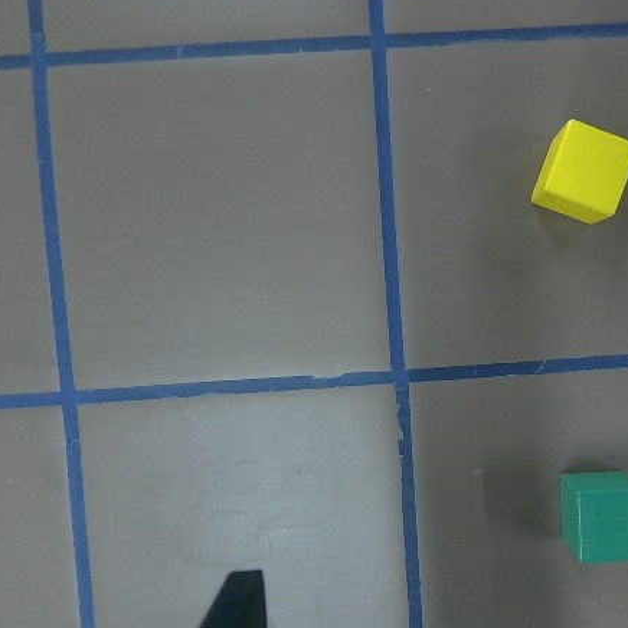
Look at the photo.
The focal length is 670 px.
Give me the side offset to the green block at (x=604, y=504), measured from the fingertips. No need to be exact. Answer in a sentence.
Seen from the wrist camera, the green block at (x=604, y=504) is offset from the fingertips by 114 mm right.

I want to know the distance between the gripper fingertips and the yellow block at (x=585, y=173). No need to be exact. Answer in a sentence.
The yellow block at (x=585, y=173) sits 338 mm from the gripper's fingertips.

How much more forward travel do the fingers need to be level with the green block at (x=604, y=504)? No need to be exact. Answer in a sentence.
In the gripper's forward direction, the gap from the tips to the green block at (x=604, y=504) measures 278 mm.

